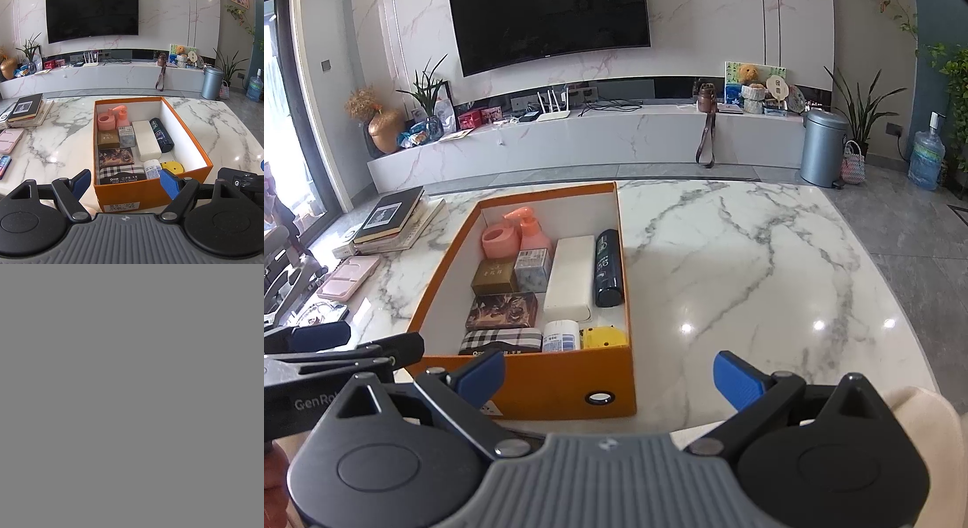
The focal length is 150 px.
Depth of the packed orange box at 135,193 from the viewer, in mm? A rough figure will do.
247 mm

Distance of the surface at 128,196 from the lens, in mm? A rough figure will do.
250 mm

I'm trying to tell which is farther from the camera, the surface at 62,125 or the surface at 162,203.
the surface at 62,125

Relative to the camera, is the surface at 117,118 farther off than the surface at 70,49?
no

